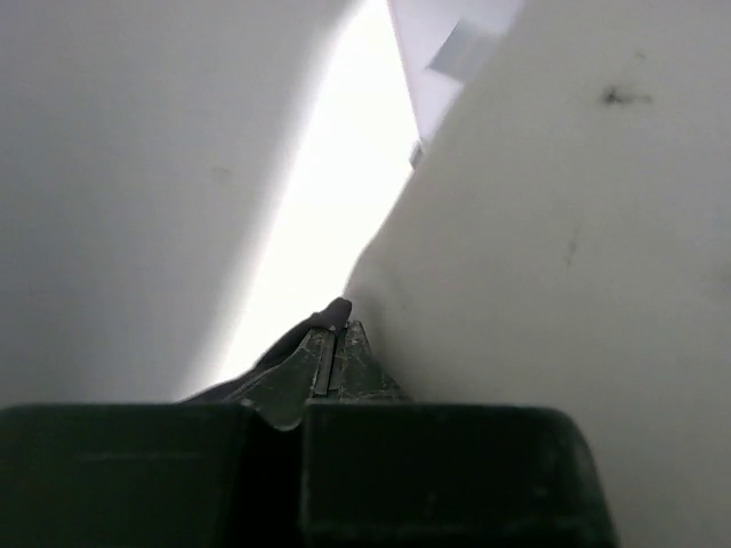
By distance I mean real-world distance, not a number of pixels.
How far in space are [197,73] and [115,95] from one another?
0.04 m

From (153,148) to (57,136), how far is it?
4.5 cm

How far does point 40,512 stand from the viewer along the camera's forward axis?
0.099ft

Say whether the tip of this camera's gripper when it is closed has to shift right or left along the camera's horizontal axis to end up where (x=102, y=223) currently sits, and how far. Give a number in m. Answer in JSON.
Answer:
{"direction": "left", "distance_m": 0.094}

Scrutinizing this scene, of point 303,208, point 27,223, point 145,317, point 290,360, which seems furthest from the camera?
point 303,208

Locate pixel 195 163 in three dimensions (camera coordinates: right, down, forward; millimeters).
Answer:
(-77, -55, 215)

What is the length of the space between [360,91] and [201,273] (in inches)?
8.61

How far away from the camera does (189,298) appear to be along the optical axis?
10.15 inches

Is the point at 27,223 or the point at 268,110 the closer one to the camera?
the point at 27,223

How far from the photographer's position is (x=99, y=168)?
163 mm

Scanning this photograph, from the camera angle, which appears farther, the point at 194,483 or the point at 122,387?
the point at 122,387

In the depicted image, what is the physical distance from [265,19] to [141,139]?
0.09m

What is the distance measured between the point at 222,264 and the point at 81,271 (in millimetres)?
107

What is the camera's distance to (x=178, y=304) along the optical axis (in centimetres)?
25.0

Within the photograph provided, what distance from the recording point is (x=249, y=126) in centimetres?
24.5

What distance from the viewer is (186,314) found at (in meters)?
0.26

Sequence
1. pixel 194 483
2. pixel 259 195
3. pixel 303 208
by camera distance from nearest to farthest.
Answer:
pixel 194 483
pixel 259 195
pixel 303 208

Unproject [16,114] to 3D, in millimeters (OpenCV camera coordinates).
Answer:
(-98, -47, 128)

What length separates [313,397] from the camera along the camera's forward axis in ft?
0.28

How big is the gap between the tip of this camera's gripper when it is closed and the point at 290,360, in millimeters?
45

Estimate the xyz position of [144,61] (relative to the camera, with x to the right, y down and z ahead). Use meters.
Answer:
(-0.078, -0.079, 0.162)

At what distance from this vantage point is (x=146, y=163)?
0.18 m

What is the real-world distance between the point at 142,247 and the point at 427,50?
32.2 cm

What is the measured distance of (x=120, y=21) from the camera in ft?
0.48

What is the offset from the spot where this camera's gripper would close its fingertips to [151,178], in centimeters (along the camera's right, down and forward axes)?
(-8.2, -5.9, 4.0)

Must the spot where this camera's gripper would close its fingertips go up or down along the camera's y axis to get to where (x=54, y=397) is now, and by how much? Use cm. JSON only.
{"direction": "down", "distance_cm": 3.4}
